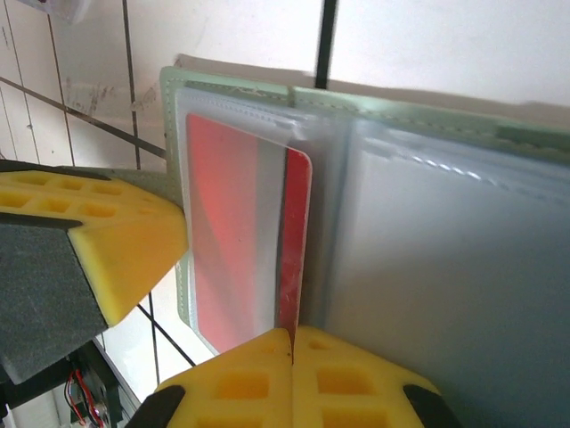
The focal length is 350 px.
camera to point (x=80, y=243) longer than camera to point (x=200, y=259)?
No
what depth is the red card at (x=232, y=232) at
10.7cm
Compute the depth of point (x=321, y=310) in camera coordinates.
8.8cm
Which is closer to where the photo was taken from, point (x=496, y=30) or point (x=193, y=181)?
Point (x=496, y=30)
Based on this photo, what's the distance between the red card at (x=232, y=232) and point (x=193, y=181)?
2.4cm
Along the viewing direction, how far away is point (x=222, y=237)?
11.1cm
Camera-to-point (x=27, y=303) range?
9.8cm
